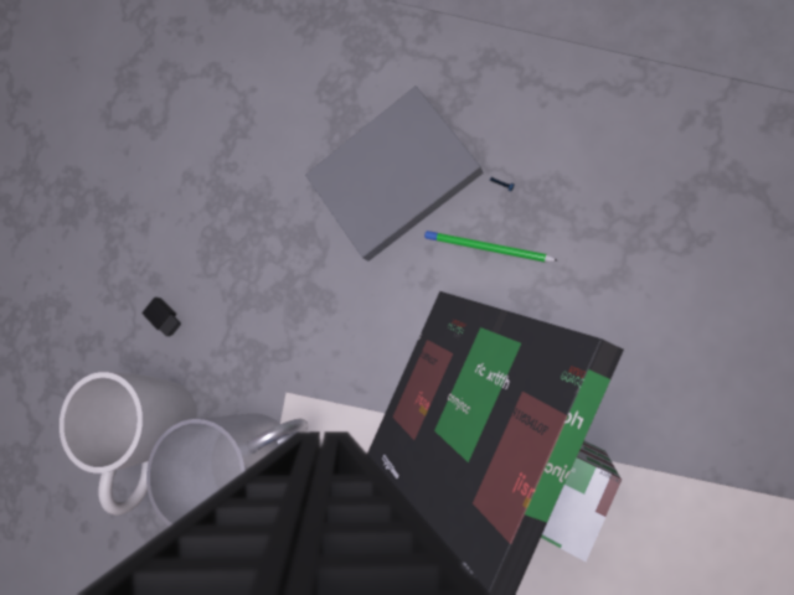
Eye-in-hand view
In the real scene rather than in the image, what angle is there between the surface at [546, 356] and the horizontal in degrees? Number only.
55
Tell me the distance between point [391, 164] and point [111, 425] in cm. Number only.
33.5
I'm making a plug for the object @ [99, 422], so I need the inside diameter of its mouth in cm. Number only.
7.0
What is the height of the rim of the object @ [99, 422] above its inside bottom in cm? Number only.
7.9
